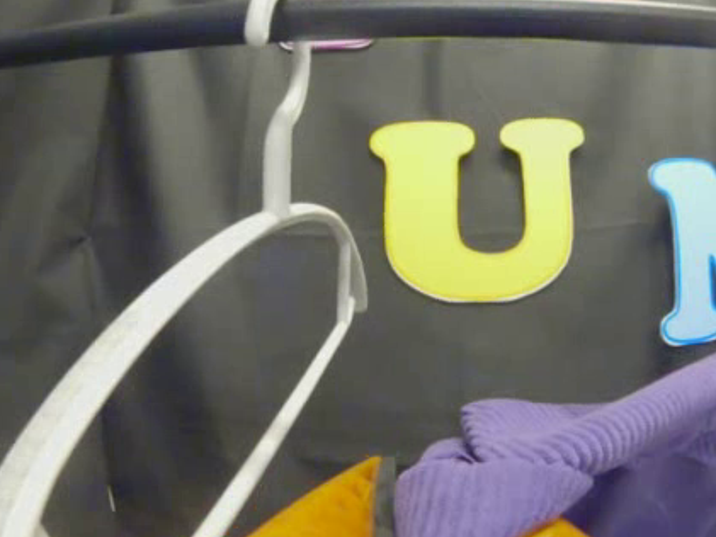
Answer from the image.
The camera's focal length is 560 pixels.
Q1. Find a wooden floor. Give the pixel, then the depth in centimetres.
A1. Not in view

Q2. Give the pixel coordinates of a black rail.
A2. (500, 17)

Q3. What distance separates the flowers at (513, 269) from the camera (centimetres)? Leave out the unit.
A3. Not in the image

